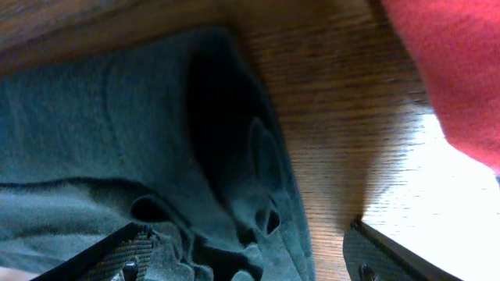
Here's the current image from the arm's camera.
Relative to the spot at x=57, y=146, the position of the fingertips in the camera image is lower.
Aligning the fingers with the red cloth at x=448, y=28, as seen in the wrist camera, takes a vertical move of 2.8 in up.
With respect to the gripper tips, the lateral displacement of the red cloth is 1.4 in to the right.
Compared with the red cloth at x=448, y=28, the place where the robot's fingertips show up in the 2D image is lower.
